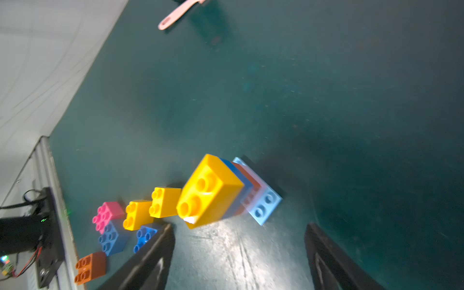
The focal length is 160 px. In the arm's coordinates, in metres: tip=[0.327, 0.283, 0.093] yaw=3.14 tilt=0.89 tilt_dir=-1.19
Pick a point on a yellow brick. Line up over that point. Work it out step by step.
Yellow brick: at (165, 195)
Spot straight below the gripper: (267, 223)
Offset right in the image ~ -0.122 m
Offset up in the image ~ 0.026 m
Image right, in the arm's axes = (cos(yaw), sin(yaw)) = (cos(3.14), sin(3.14)) = (-1.000, 0.002)
Image up, in the arm's axes = (-sin(yaw), cos(yaw)) = (-0.002, -1.000)
Move = offset right * image right + offset up * image up = -0.122 * (-1.000, 0.002) + 0.026 * (-0.002, -1.000) = (0.122, -0.026) m
New position = tip + move = (0.327, 0.283) + (0.122, -0.026) = (0.449, 0.257) m
Length of the move = sqrt(0.122**2 + (-0.026)**2) = 0.125 m
Lined up already (within 0.02 m)? 0.125 >= 0.02, so no
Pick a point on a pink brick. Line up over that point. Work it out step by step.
Pink brick: at (110, 212)
Spot straight below the gripper: (267, 223)
Offset right in the image ~ -0.236 m
Offset up in the image ~ 0.006 m
Image right, in the arm's axes = (cos(yaw), sin(yaw)) = (cos(3.14), sin(3.14)) = (-1.000, 0.002)
Image up, in the arm's axes = (-sin(yaw), cos(yaw)) = (-0.002, -1.000)
Move = offset right * image right + offset up * image up = -0.236 * (-1.000, 0.002) + 0.006 * (-0.002, -1.000) = (0.236, -0.006) m
New position = tip + move = (0.327, 0.283) + (0.236, -0.006) = (0.563, 0.277) m
Length of the move = sqrt(0.236**2 + (-0.006)**2) = 0.236 m
Lined up already (within 0.02 m)? 0.236 >= 0.02, so no
